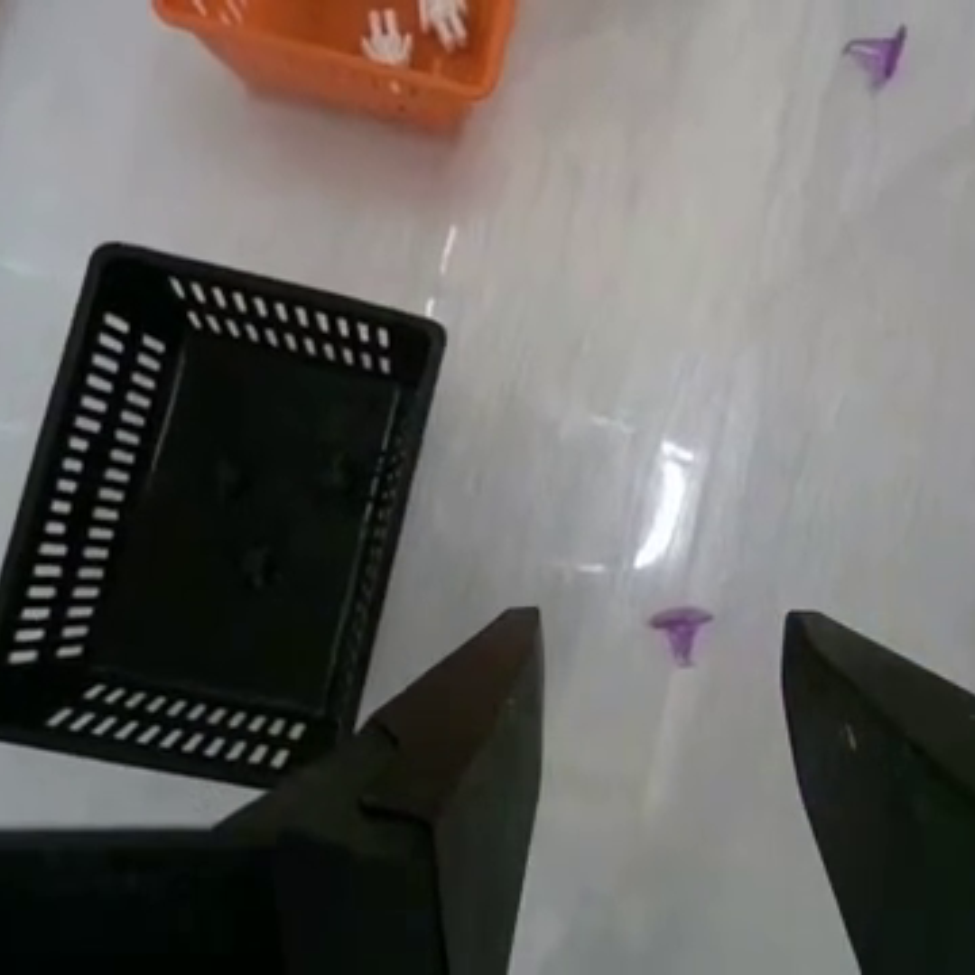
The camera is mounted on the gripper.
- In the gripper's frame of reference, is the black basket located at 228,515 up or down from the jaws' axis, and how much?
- 0.060 meters down
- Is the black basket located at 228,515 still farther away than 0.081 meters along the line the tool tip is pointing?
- yes
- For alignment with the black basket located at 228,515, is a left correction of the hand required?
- yes
